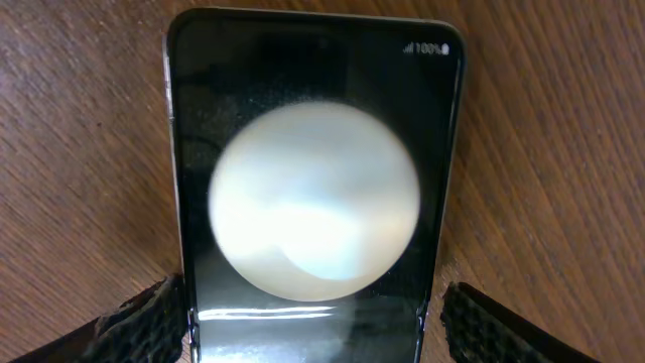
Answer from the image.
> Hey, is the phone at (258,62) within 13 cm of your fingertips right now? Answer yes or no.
Yes
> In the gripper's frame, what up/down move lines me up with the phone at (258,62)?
Up by 6.3 cm
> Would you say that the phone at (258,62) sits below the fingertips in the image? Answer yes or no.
No
